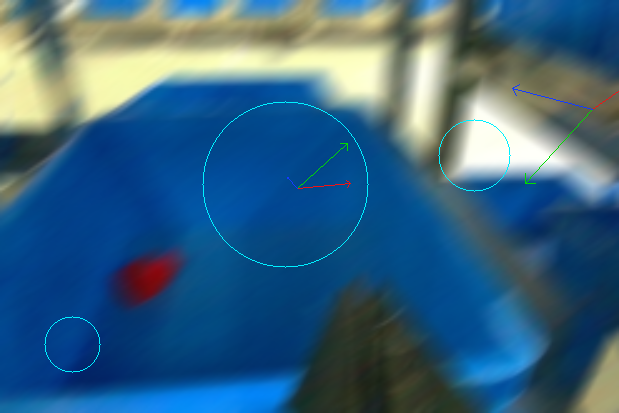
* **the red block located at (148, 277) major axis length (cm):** 6
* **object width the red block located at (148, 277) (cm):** 4
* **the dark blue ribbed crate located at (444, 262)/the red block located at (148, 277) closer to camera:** dark blue ribbed crate
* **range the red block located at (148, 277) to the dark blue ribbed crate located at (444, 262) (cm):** 32
